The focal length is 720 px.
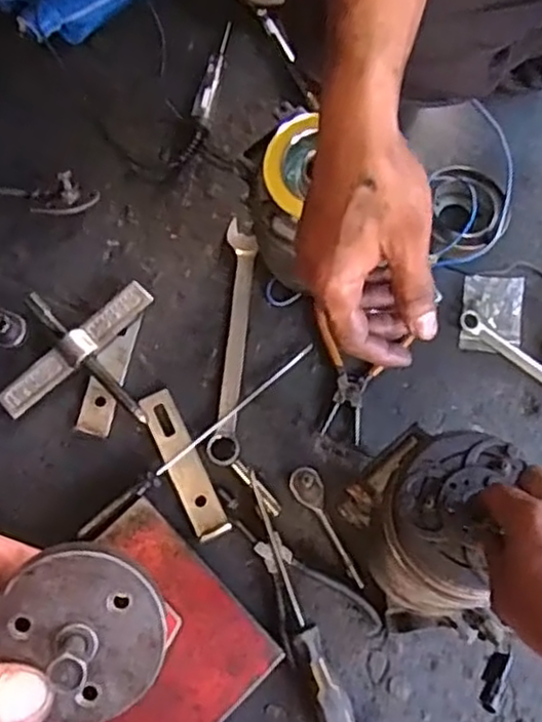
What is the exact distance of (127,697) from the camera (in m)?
0.247

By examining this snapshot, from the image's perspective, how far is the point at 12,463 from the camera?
69.7cm

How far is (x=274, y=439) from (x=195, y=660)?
211 millimetres

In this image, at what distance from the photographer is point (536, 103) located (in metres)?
0.812

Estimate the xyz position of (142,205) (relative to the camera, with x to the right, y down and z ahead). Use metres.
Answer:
(-0.137, -0.166, 0.770)

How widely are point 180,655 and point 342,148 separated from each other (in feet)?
1.497

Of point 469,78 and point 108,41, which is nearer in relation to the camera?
point 469,78

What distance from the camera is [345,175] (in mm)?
370

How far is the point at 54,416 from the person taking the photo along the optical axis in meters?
0.705

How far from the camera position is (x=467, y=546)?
495mm

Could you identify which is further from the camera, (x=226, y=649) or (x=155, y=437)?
(x=155, y=437)

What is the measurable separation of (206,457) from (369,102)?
0.419m

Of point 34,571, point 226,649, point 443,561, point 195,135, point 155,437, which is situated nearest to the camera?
point 34,571

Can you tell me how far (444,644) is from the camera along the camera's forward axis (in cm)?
67.5

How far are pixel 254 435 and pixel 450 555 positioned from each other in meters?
0.264

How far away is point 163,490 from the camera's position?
68.9 centimetres

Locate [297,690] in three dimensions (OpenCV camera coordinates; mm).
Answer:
(24, 296, 656)

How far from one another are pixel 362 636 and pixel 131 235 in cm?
46.0

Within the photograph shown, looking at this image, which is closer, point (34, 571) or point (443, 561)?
point (34, 571)

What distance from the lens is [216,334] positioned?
735mm

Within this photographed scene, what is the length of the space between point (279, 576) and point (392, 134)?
1.438ft

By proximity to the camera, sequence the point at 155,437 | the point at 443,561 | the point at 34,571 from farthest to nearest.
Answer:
the point at 155,437, the point at 443,561, the point at 34,571

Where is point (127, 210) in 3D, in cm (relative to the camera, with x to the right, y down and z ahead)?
(-15.2, -16.0, 76.6)
